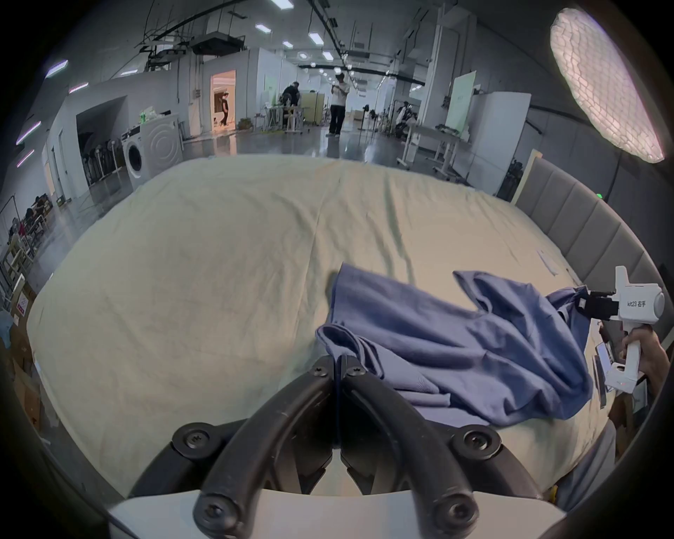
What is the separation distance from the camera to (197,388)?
0.160 meters

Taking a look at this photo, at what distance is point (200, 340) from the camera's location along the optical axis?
201 mm

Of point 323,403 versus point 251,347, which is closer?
point 323,403

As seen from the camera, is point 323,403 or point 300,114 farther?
point 300,114

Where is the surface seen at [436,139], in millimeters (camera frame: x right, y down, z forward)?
(1505, -2002, 2383)

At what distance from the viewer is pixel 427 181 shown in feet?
2.436

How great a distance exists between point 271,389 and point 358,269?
195 millimetres

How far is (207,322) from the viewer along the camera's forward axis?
22.0 cm

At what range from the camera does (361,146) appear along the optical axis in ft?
11.657

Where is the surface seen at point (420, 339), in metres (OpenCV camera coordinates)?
(0.100, 0.082, 0.218)

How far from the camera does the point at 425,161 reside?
3.434 m

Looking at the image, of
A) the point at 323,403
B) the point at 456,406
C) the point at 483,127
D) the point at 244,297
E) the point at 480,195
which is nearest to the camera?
the point at 323,403

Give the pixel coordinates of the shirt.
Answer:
[456, 350]

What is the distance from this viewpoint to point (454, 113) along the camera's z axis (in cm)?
261.4

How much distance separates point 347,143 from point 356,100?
3226mm

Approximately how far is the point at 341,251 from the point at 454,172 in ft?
13.735

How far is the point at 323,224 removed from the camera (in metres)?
0.394

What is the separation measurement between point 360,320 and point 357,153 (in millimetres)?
3523
